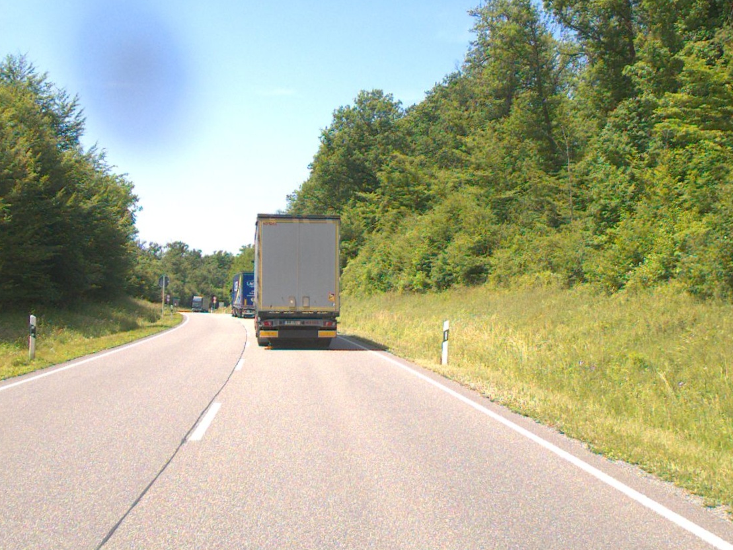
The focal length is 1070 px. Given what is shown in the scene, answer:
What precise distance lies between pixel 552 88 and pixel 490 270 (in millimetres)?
10622

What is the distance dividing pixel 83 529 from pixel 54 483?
181 cm

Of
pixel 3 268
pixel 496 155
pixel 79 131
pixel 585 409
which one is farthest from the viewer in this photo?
pixel 496 155

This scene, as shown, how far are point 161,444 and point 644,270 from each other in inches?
948

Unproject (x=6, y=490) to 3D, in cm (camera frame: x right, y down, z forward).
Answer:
(-288, 164, 840)

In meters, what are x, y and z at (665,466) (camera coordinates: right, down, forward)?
(2.79, 1.70, 10.04)

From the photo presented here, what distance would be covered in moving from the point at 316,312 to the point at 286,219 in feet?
9.19

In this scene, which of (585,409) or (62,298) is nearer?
(585,409)

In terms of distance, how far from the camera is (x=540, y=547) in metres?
6.73

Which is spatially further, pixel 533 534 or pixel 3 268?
pixel 3 268

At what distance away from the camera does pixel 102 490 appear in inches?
329

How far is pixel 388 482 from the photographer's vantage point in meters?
8.94

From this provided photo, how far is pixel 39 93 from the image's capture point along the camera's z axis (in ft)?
194

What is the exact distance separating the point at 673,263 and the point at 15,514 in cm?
2764

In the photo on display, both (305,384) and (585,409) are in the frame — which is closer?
(585,409)

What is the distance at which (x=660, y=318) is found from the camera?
2608 cm

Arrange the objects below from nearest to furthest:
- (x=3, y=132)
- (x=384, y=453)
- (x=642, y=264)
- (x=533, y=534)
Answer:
(x=533, y=534)
(x=384, y=453)
(x=642, y=264)
(x=3, y=132)

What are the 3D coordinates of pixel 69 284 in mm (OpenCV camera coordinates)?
(-17728, 544, 63044)

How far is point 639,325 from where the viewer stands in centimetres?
2549

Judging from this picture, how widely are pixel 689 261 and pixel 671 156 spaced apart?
34.5ft

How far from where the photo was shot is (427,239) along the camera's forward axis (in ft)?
224

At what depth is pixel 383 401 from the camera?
16.1 metres

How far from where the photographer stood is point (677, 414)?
47.3 feet
